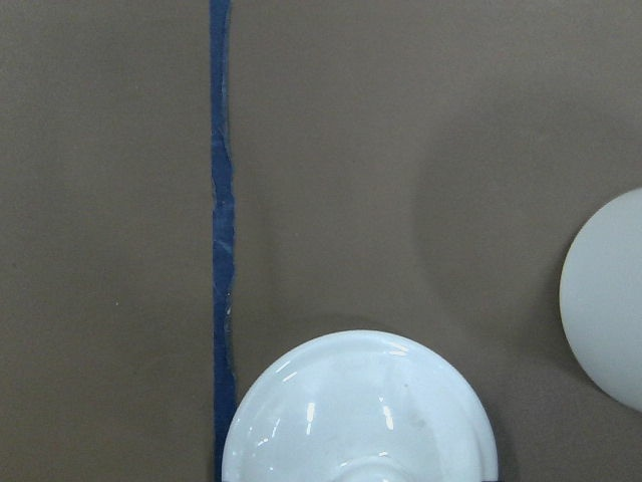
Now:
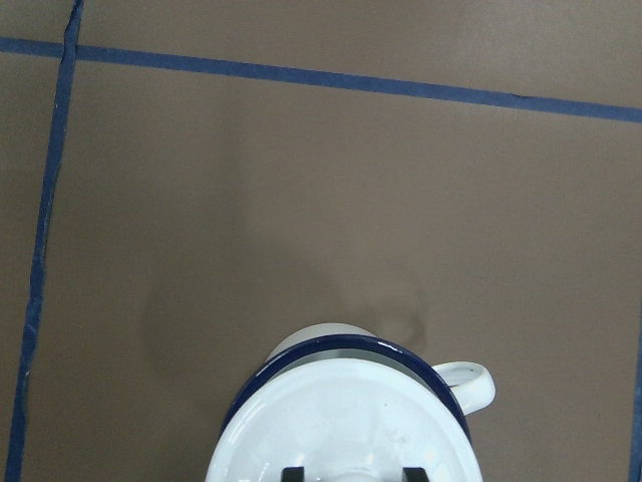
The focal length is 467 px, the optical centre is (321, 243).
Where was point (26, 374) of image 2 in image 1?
[227, 313]
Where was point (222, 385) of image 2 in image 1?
[510, 293]
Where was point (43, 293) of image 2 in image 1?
[234, 193]
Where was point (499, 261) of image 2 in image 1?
out of view
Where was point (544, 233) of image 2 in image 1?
out of view
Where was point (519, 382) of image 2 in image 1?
out of view
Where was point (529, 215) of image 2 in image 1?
out of view
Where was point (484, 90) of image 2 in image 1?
out of view
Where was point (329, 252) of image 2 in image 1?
[628, 88]
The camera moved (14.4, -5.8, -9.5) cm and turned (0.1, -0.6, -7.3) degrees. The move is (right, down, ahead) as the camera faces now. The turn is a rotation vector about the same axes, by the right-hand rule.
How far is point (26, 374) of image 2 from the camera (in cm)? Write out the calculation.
Match in image 1: (227, 313)
Lens distortion: small
With the camera's turn undone = (227, 313) rotated by (-0.1, 0.6, 7.3) degrees = (224, 302)
Parallax in x = 224 - 26 = 198 px
Pixels from centre = 224 - 321 = -97 px
Depth = (focal length * move right - pixels from centre * move ahead) / parallax = (467 * 14.4 - (-97) * (-9.5)) / 198 = (6724.8 - 921.5) / 198 = 5803.3 / 198 = 29.3 cm
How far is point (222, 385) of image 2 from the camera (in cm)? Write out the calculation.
Match in image 1: (510, 293)
Lens distortion: small
With the camera's turn undone = (510, 293) rotated by (-0.1, 0.6, 7.3) degrees = (508, 318)
Parallax in x = 508 - 222 = 286 px
Pixels from centre = 508 - 321 = 187 px
Depth = (focal length * move right - pixels from centre * move ahead) / parallax = (467 * 14.4 - 187 * (-9.5)) / 286 = (6724.8 - (-1776.5)) / 286 = 8501.3 / 286 = 29.7 cm
